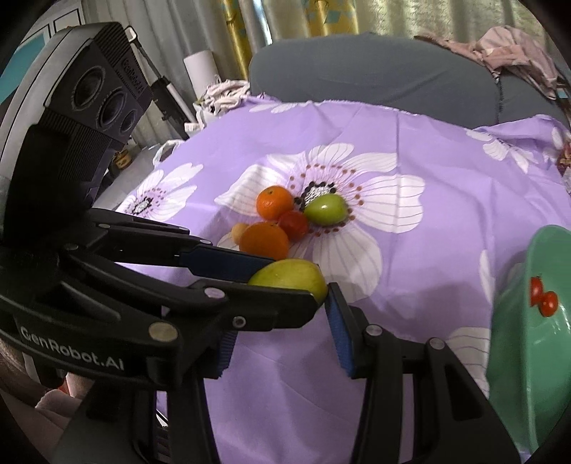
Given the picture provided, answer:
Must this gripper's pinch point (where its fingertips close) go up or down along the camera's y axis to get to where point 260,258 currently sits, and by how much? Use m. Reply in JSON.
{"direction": "up", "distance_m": 0.022}

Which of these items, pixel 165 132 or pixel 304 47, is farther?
pixel 165 132

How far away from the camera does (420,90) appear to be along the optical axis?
0.385m

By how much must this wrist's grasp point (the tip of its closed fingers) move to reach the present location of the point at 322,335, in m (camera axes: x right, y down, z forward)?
(0.027, 0.044, 0.029)

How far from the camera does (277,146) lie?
14.24 inches

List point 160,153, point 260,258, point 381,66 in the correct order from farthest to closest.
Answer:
point 160,153, point 381,66, point 260,258

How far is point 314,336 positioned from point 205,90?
1.288m

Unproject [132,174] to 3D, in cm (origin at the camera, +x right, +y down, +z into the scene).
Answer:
(-139.8, -54.1, 157.1)

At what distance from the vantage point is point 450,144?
295 mm

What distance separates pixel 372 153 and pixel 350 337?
0.897 ft

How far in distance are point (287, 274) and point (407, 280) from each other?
0.116 meters

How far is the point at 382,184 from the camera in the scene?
222 millimetres

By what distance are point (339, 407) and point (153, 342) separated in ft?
0.451

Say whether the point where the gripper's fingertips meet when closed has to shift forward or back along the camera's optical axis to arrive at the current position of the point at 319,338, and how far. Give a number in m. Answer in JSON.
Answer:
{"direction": "forward", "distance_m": 0.027}

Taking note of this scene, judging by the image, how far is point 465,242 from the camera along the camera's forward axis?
0.154 metres

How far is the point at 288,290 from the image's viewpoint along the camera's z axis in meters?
0.088

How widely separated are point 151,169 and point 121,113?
1.826 m

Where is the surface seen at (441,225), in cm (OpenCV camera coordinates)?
(15.3, -0.8, 17.7)

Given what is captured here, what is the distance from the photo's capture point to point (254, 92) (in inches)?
24.89

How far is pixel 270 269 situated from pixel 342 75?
599 mm

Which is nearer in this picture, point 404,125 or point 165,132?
point 404,125

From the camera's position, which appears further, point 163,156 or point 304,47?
point 163,156

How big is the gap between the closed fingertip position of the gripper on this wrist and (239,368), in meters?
0.077

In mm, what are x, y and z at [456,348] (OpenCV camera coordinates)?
(115, 78, 100)

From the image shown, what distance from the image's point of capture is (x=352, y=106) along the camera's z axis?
45.6 centimetres

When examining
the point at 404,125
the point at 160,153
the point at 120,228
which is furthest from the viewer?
the point at 160,153

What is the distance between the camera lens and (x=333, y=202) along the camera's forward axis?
0.219m
